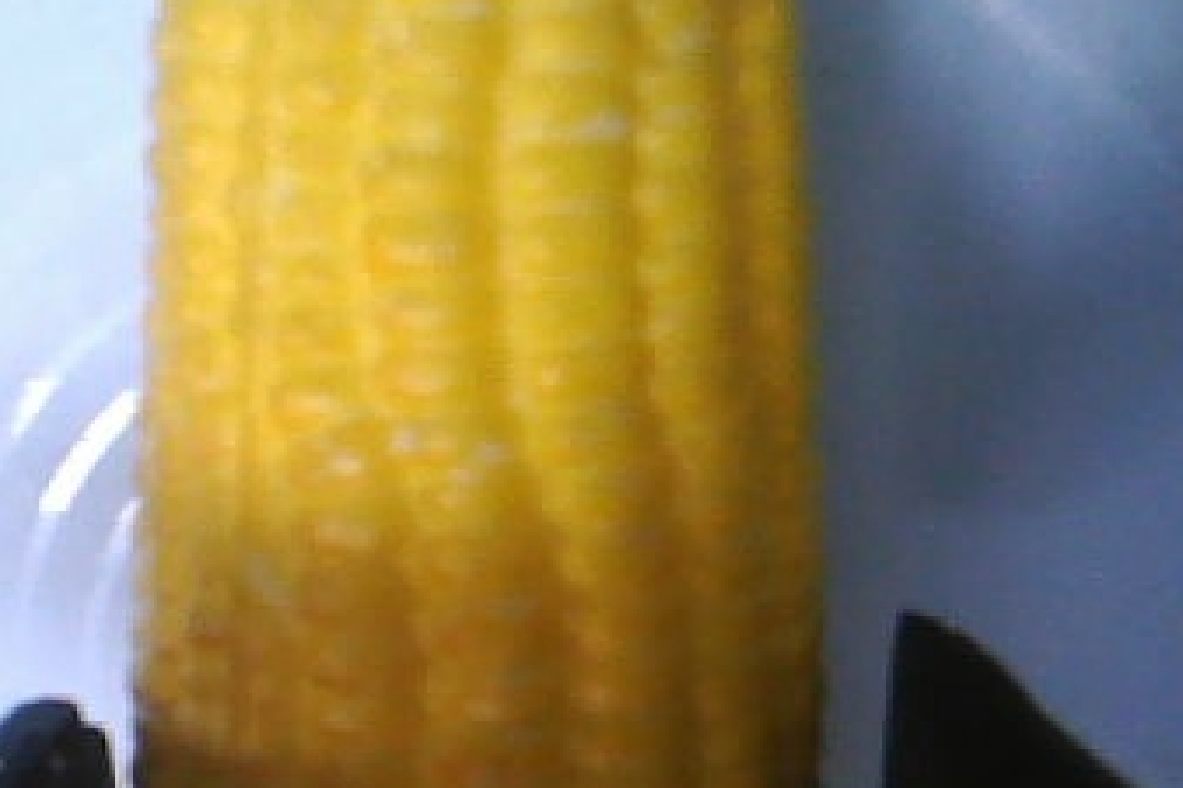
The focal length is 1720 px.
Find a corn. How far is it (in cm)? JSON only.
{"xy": [481, 604], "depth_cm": 9.9}
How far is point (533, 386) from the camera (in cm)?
9.8
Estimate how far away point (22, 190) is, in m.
0.151
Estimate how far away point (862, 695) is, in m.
0.145
